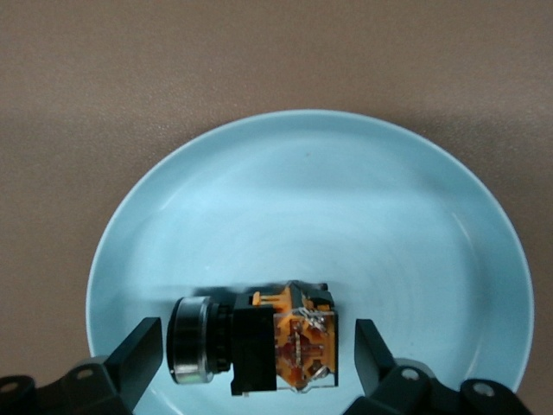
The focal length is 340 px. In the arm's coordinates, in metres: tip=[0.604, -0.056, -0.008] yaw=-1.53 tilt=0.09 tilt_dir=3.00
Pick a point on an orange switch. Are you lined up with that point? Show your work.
Orange switch: pixel (281, 338)
Spot straight below the gripper: (258, 337)
Offset right in the image ≈ 0.012 m
Offset up in the image ≈ 0.019 m
Image right, in the arm's axes = (cos(yaw), sin(yaw)) = (cos(-1.53), sin(-1.53)) = (0.041, -0.999)
Image up, in the arm's axes = (-sin(yaw), cos(yaw)) = (0.999, 0.041)
Move = offset right × image right + offset up × image up = 0.012 × (0.041, -0.999) + 0.019 × (0.999, 0.041) = (0.019, -0.011) m
New position = tip + move = (0.604, -0.056) + (0.019, -0.011) = (0.623, -0.067) m
Distance to move = √(0.019² + (-0.011)²) = 0.022 m
Lined up (within 0.02 m)? 0.022 ≥ 0.02, so no
